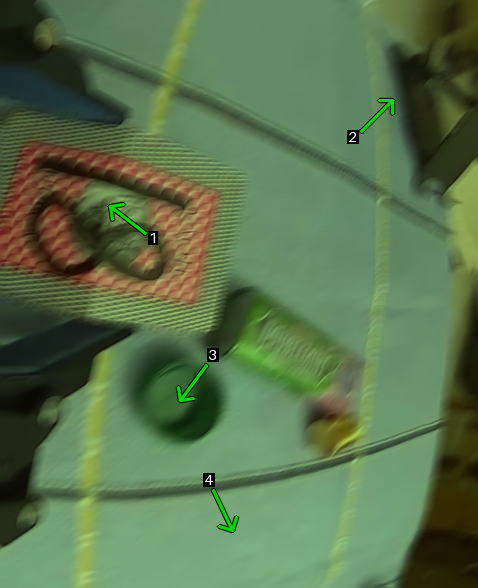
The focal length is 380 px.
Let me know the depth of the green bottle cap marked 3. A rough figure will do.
Approximately 138 millimeters.
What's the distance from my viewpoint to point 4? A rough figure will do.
Approximately 154 millimeters.
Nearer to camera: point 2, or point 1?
Point 1.
